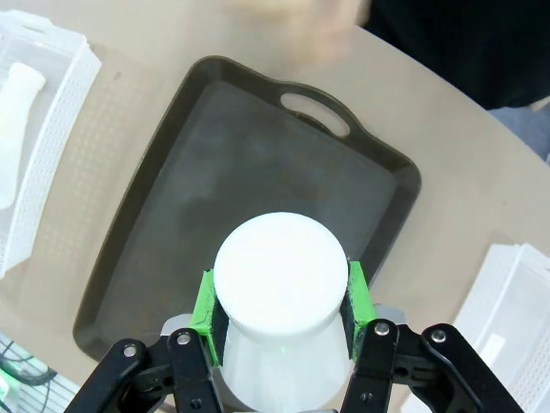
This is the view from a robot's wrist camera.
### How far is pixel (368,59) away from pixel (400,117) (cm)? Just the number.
8.1

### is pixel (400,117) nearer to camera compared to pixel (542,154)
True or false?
true

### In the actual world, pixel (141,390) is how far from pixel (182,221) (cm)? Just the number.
29.6

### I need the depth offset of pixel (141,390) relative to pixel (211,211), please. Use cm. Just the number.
-28.8

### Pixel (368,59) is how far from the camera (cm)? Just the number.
38.3

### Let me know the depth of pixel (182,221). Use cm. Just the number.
38.0

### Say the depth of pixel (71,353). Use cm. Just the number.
38.6

